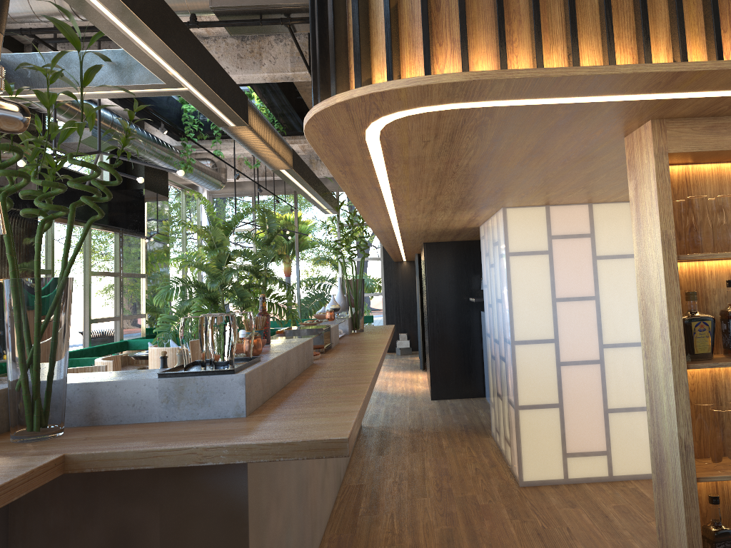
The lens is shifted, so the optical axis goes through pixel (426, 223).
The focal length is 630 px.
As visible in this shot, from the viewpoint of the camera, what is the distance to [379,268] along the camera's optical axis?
14580mm

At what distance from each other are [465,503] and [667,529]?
2218mm

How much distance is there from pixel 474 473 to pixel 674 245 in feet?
10.9

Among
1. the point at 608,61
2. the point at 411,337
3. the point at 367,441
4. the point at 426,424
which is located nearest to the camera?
the point at 608,61

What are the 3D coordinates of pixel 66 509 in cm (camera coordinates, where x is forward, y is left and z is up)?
(220, 124, -99)

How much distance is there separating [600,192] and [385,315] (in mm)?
10712

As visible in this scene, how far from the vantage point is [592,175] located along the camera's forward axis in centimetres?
344

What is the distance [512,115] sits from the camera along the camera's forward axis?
2.11 meters

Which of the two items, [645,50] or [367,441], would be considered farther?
[367,441]

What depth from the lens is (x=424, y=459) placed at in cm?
538

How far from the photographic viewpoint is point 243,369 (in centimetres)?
239

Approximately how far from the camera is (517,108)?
2.02 m

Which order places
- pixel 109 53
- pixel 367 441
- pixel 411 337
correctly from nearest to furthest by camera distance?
pixel 109 53 → pixel 367 441 → pixel 411 337

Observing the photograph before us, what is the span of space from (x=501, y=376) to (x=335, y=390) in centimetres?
277

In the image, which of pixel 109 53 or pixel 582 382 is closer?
pixel 109 53

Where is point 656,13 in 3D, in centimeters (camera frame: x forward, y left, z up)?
(184, -67, 61)

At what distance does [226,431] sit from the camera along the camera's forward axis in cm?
202

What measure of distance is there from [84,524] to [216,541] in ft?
1.51

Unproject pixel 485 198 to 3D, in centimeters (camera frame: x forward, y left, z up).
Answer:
(419, -40, 16)

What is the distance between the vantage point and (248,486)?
2.22 m

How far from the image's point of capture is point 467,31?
1.83m

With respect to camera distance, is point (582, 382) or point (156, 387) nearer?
point (156, 387)

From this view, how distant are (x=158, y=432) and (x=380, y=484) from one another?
3.04 meters
